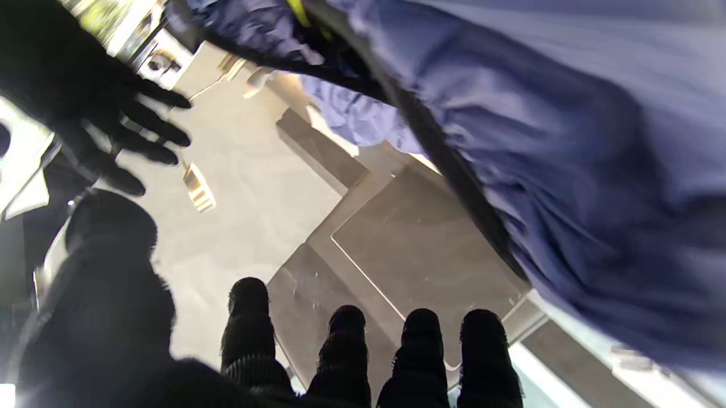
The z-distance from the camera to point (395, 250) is 56 centimeters.
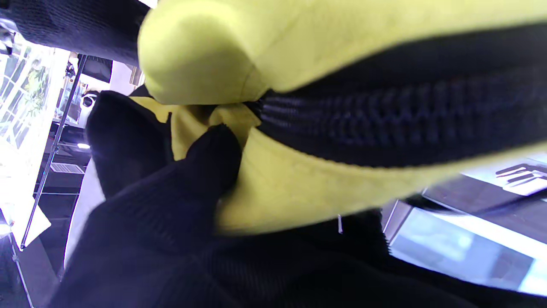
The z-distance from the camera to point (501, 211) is 35 centimeters.
